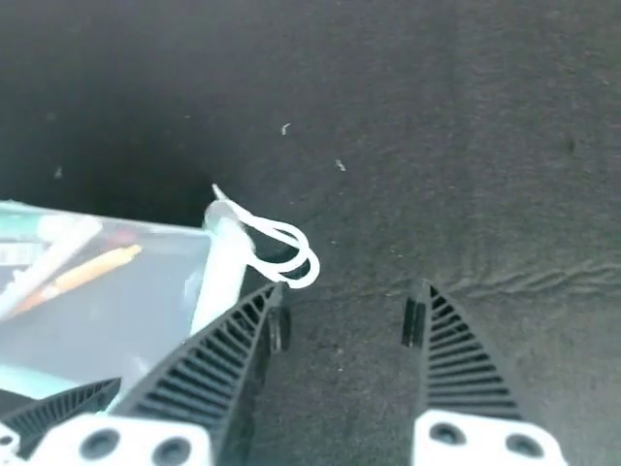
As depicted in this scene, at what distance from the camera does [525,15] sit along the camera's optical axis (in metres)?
0.32

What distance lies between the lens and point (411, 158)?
313 mm

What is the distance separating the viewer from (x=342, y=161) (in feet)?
1.04

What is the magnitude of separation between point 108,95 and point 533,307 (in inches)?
13.73

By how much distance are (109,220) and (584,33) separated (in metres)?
0.37

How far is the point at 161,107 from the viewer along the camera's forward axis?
1.110ft

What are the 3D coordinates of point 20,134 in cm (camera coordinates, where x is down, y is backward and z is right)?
(-7.8, -34.7, -23.8)

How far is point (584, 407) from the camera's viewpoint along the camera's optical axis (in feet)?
0.91

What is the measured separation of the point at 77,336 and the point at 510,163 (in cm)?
33.4

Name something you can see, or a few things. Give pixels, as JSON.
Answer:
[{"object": "cord", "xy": [281, 249]}]

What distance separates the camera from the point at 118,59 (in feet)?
1.14

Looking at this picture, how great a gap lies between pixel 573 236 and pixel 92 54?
38.4 cm

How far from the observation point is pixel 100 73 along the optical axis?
34.8 centimetres

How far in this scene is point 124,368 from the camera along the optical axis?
1.026 feet

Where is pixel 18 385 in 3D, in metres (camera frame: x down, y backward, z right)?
(0.112, -0.320, -0.222)
